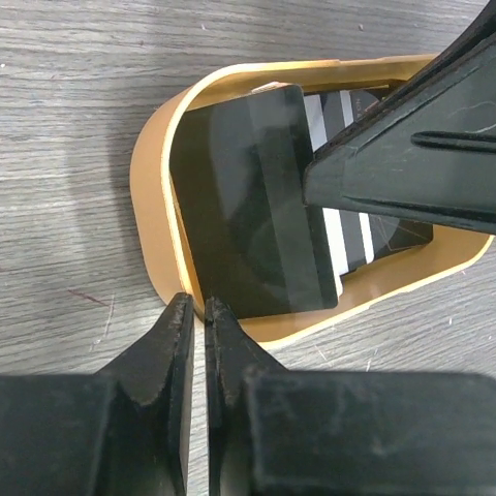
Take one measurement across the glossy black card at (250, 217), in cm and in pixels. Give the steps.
Real size ≈ 7.5 cm
Opposite edges: (230, 100), (268, 314)
Size in the image = √((268 - 230)² + (314 - 100)²) = 217 px
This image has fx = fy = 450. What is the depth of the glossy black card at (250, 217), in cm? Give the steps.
Depth = focal length · real size / size in the image = 450 · 7.5 / 217 = 15.6 cm
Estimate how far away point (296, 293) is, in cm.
15.8
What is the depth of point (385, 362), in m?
0.26
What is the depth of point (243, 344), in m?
0.10
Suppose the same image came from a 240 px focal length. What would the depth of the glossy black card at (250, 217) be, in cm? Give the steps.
Depth = focal length · real size / size in the image = 240 · 7.5 / 217 = 8.3 cm
